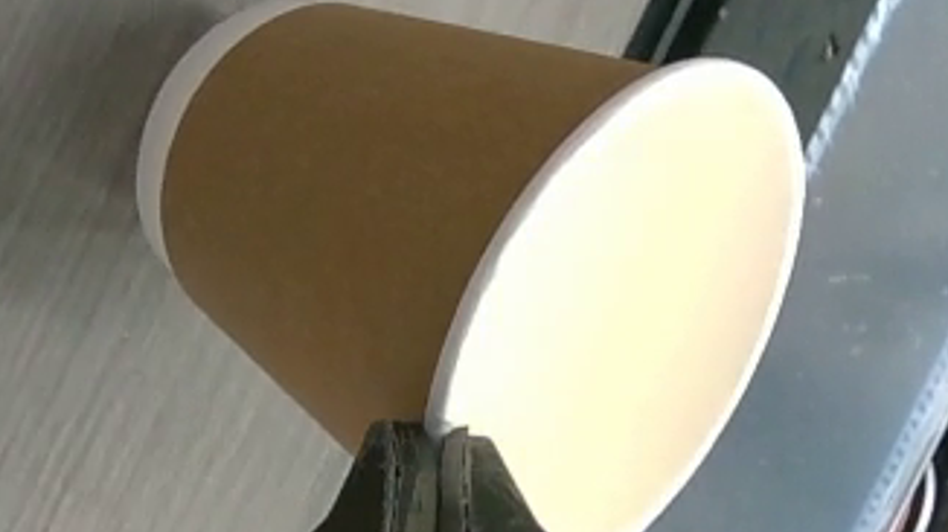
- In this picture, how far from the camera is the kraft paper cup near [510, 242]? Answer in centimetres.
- 14.0 centimetres
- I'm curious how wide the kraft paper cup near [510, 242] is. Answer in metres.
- 0.066 metres
